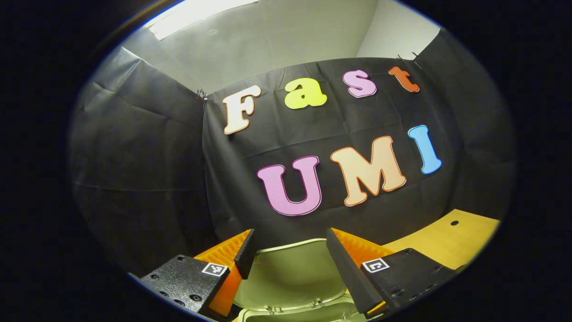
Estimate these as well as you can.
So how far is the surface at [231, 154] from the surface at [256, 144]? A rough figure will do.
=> ~6 in
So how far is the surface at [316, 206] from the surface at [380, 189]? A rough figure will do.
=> ~12 in
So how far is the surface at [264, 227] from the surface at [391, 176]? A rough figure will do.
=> ~25 in
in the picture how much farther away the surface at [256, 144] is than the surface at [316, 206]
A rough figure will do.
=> ~4 in
